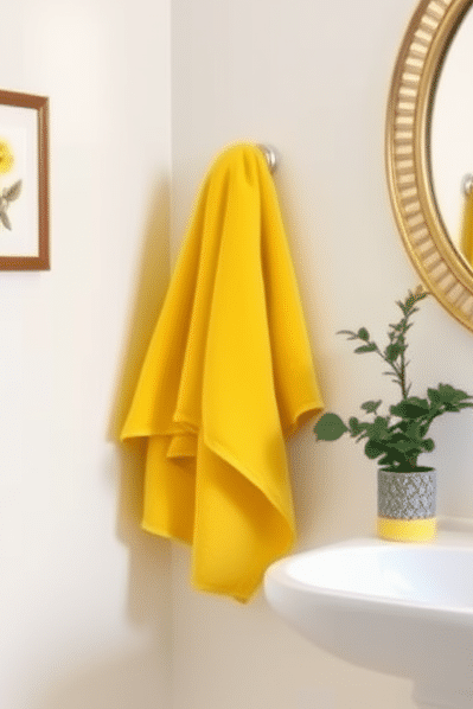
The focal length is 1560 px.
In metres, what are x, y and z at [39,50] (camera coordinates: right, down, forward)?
(-0.31, -0.48, 2.51)

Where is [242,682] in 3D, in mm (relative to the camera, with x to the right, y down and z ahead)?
(11, 588, 2767)

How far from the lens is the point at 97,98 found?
2.63 m

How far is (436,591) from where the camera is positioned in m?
2.36

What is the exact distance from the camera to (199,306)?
8.50 feet

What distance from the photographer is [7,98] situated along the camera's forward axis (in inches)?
95.5

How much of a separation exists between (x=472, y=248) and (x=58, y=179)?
67 centimetres

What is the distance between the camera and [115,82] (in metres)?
2.67

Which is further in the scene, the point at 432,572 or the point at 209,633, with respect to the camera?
the point at 209,633

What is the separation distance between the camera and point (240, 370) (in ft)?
8.32

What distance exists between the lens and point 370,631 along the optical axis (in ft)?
6.60

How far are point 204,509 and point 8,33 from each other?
0.81m

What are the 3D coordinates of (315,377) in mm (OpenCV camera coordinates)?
(134, 40, 2637)

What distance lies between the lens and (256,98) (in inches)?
106

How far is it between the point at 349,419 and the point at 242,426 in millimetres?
197

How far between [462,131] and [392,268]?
25 centimetres

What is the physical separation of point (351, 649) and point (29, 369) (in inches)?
29.7

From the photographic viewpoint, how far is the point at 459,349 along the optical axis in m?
2.49

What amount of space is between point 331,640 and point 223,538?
55 centimetres
